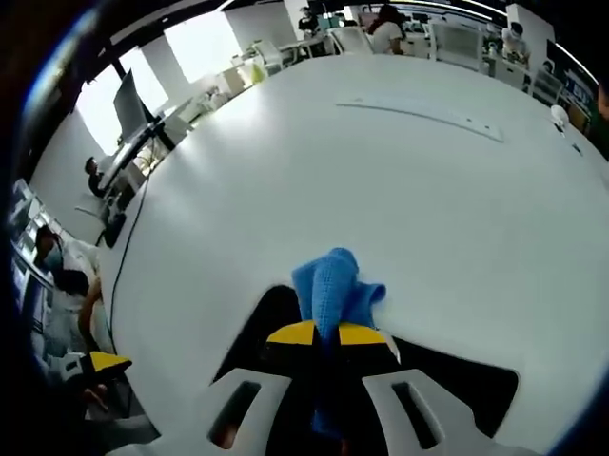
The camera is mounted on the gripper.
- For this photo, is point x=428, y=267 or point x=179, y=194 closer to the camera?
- point x=428, y=267
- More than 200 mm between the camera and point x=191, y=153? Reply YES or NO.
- YES
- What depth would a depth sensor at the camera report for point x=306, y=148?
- 249 mm
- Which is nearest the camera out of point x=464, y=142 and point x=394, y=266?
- point x=394, y=266
